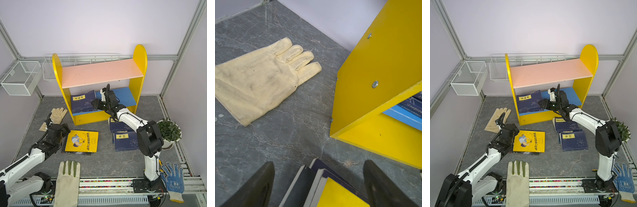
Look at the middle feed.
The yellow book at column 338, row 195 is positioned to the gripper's right.
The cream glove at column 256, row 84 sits 21.2 centimeters from the gripper's fingertips.
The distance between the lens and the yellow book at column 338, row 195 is 14.4 centimeters.
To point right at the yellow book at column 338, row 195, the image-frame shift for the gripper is down.
